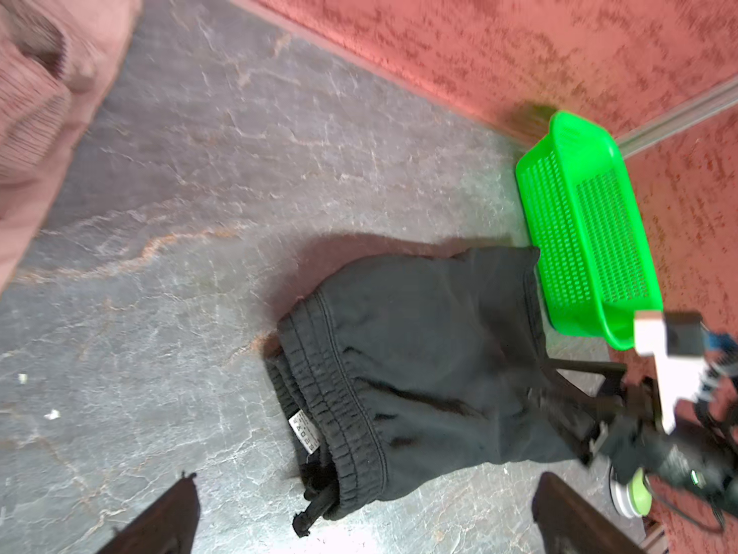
Q: Quick one: depth of the white care label at pixel (305,429)? (Unit: mm) Roughly is fine. Answer in a sentence.
A: The camera is 310 mm from the white care label at pixel (305,429).
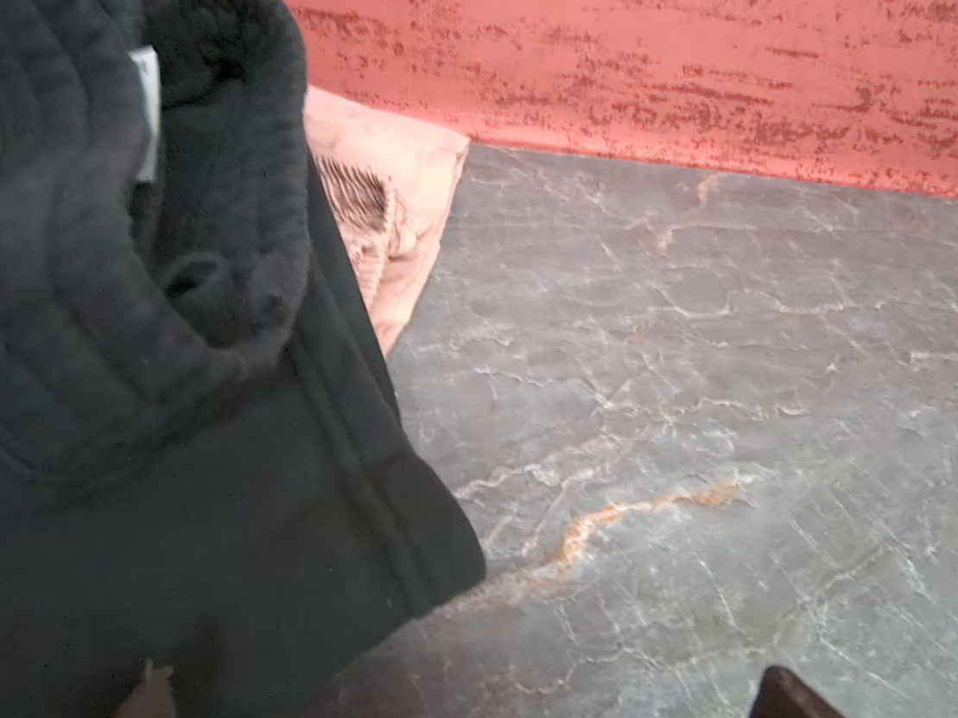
Q: Quick one: depth of the white care label at pixel (144,55)? (Unit: mm) Roughly is fine. Answer in a sentence.
A: The camera is 149 mm from the white care label at pixel (144,55).
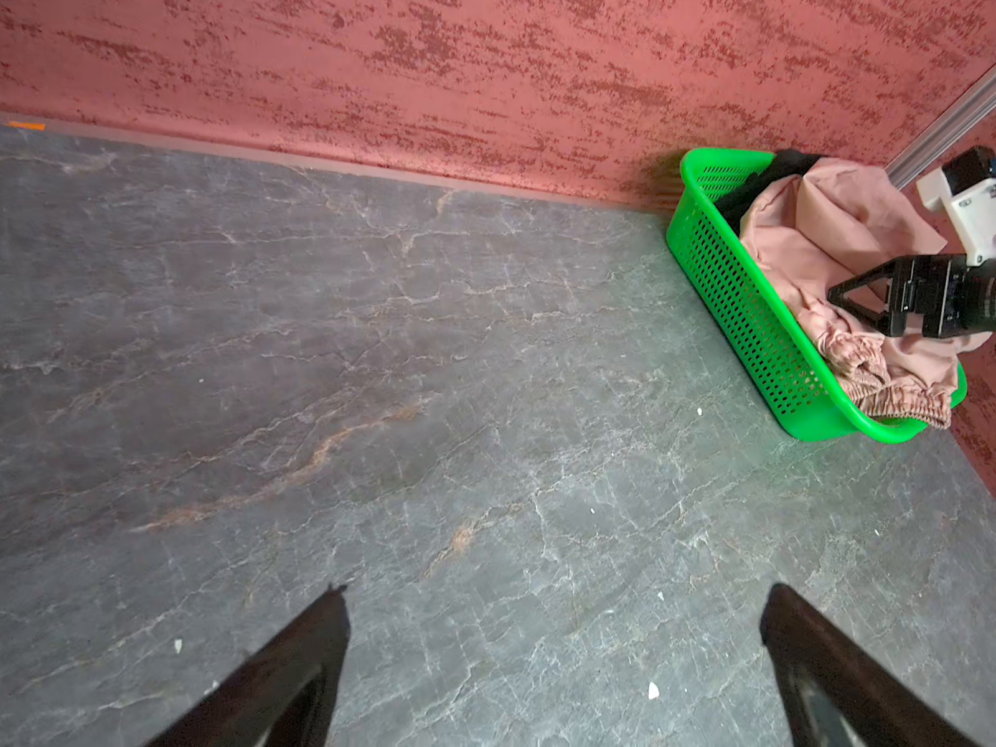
Q: Quick one: depth of the green basket at pixel (812,406)? (Unit: mm) Roughly is fine. Answer in a sentence.
A: The camera is 432 mm from the green basket at pixel (812,406).
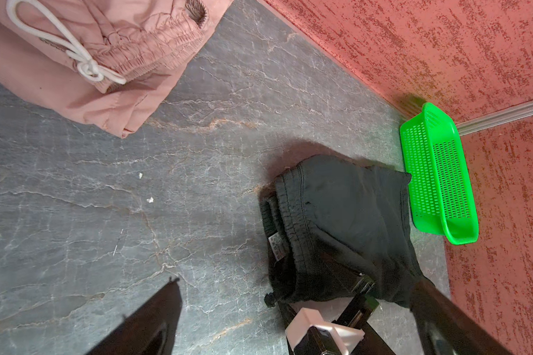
Q: Quick one: depth of the white drawstring at pixel (90,70)? (Unit: mm) Roughly is fine. Answer in a sentence.
A: The camera is 225 mm from the white drawstring at pixel (90,70).
